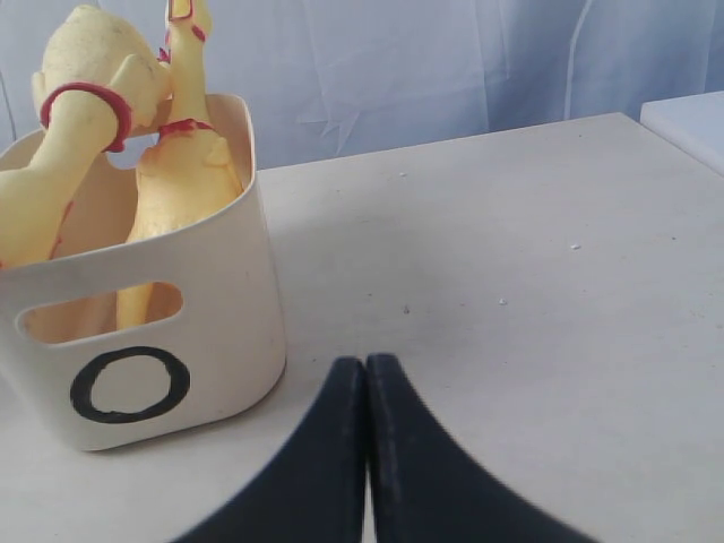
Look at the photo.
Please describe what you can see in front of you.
A white bin holding yellow rubber-chicken-like toys stands on the left of a pale, mostly bare table. A light bluish-grey sheet or covering hangs behind the table. Two dark, pointed gripper fingers reach in from the bottom of the view.

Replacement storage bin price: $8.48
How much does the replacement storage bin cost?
$8.48

Looking at this photo, what's the depth of point (656, 231)? (Unit: inches)
Around 19.6 in.

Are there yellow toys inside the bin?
Yes, there are.

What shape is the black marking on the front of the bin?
It is a ring, like a slightly flattened circle.

In this image, which is closer: the point @ (690, 119) or point (716, 427)?
Should be point (716, 427).

what is distance of point (67, 83) to the camera
(Unit: inches)
Point (67, 83) sits about 14.2 in away.

